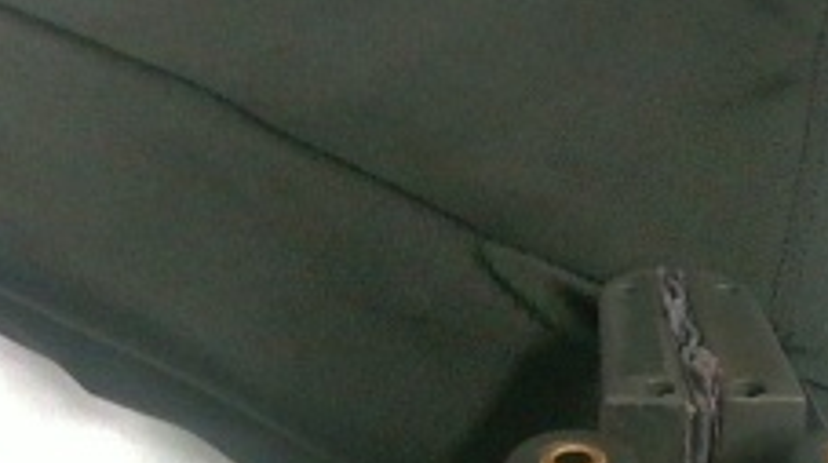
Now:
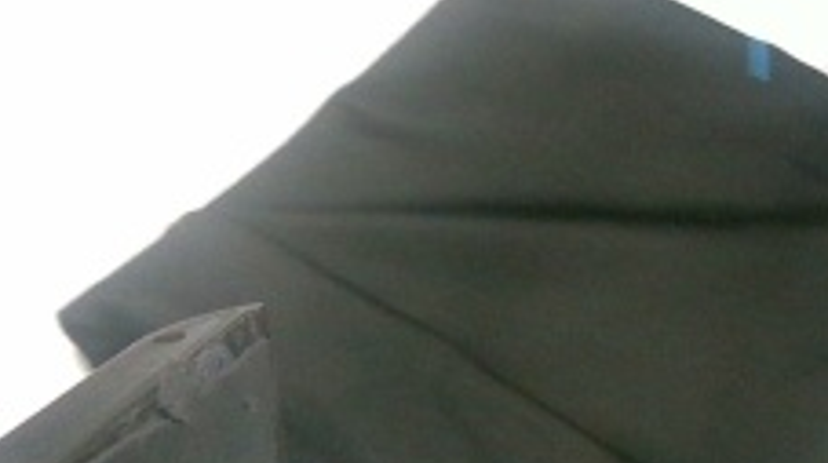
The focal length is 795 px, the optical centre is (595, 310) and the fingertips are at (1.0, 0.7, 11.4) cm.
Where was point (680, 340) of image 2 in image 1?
[553, 77]
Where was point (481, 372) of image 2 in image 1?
[259, 129]
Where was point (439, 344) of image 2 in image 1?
[186, 92]
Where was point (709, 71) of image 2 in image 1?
out of view
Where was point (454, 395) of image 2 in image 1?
[219, 164]
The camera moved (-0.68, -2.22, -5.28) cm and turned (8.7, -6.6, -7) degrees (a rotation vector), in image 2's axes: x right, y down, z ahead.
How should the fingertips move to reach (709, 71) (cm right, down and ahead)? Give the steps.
Match in image 1: out of view, so can't triangulate
Estimated depth ≈ 26.0 cm
Right of the camera = (x - centre x) × depth / focal length = (709 - 595) × 26.0 / 795 = 3.7 cm
Down from the camera = (y - centre y) × depth / focal length = (71 - 310) × 26.0 / 795 = -7.8 cm
From the fingertips = (right, down, depth) - fingertips = (3.7, -7.8, 26.0) - (1.0, 0.7, 11.4) = (2.7, -8.5, 14.6) cm
Is that point where the fingertips would close? no
